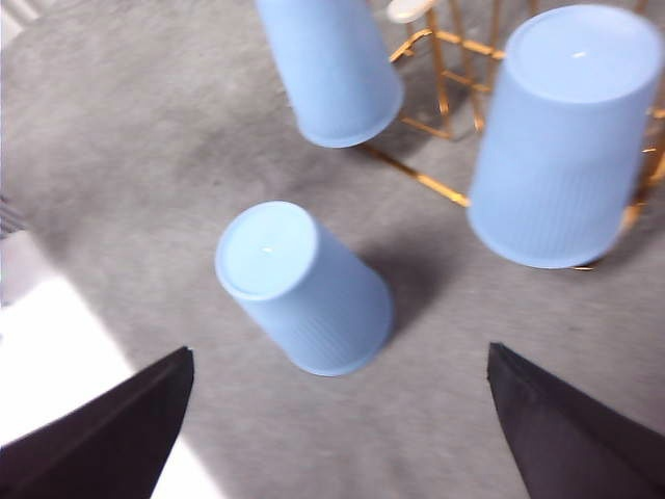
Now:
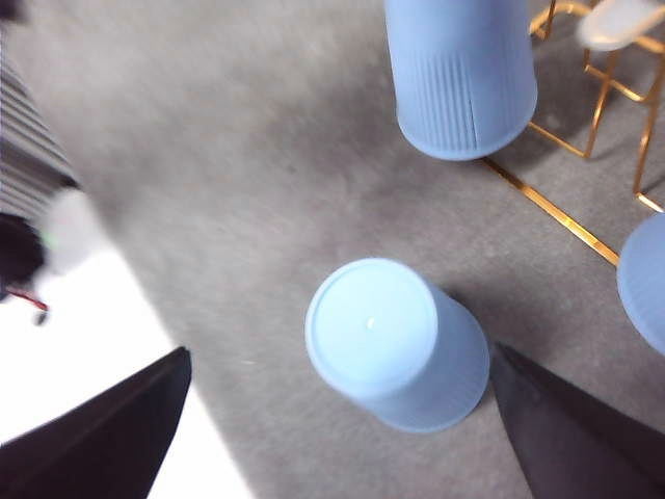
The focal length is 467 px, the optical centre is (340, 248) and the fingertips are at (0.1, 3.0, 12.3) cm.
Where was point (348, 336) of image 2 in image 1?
[250, 261]
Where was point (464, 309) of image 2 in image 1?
[367, 265]
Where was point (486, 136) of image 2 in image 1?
[365, 123]
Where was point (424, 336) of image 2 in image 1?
[306, 248]
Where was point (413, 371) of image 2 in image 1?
[298, 275]
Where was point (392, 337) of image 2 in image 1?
[284, 255]
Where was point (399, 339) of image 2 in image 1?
[289, 255]
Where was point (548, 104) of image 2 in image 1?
[417, 105]
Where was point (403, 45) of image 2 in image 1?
[284, 46]
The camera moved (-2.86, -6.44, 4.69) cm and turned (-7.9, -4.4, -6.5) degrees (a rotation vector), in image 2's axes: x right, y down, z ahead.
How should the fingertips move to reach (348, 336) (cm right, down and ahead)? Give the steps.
Match in image 1: (250, 261)
Lens distortion: small
With the camera's turn undone = (250, 261) rotated by (7.9, 4.4, 6.5) degrees = (289, 188)
Parallax in y = 188 - 336 = -148 px
Pixels from centre = 188 - 248 = -60 px
Depth = (focal length * move down - pixels from centre * move ahead) / parallax = (467 * (-6.44) - (-60) * 4.69) / (-148) = (-3007.48 - (-281.4)) / (-148) = -2726.08 / (-148) = 18.4 cm
Right of the camera = (x - centre x) * depth / focal length = (348 - 340) * 18.4 / 467 = 0.3 cm
Down from the camera = (y - centre y) * depth / focal length = (336 - 248) * 18.4 / 467 = 3.5 cm
Offset = (right, down, depth) - fingertips = (0.3, 3.5, 18.4) - (0.1, 3.0, 12.3) = (0.2, 0.5, 6.1) cm
Would closing now pinch that exact spot? no
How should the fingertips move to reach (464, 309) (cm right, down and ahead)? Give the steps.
Match in image 1: (367, 265)
Lens distortion: small
With the camera's turn undone = (367, 265) rotated by (7.9, 4.4, 6.5) degrees = (405, 205)
Parallax in y = 205 - 309 = -104 px
Pixels from centre = 205 - 248 = -43 px
Depth = (focal length * move down - pixels from centre * move ahead) / parallax = (467 * (-6.44) - (-43) * 4.69) / (-104) = (-3007.48 - (-201.67)) / (-104) = -2805.81 / (-104) = 27.0 cm
Right of the camera = (x - centre x) * depth / focal length = (464 - 340) * 27.0 / 467 = 7.2 cm
Down from the camera = (y - centre y) * depth / focal length = (309 - 248) * 27.0 / 467 = 3.5 cm
Offset = (right, down, depth) - fingertips = (7.2, 3.5, 27.0) - (0.1, 3.0, 12.3) = (7.1, 0.5, 14.7) cm
Would closing now pinch that exact spot? no
